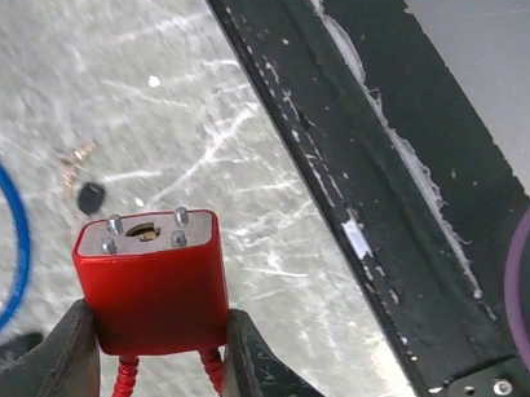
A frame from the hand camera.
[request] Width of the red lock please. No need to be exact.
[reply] 3 centimeters
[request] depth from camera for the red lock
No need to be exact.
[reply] 12 centimeters
